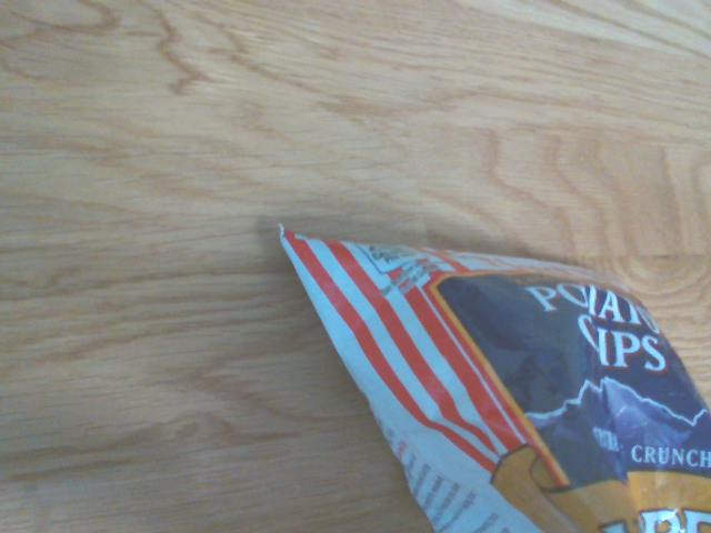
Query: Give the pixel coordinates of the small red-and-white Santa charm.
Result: This image doesn't seem to have a small red-and-white Santa charm in it.
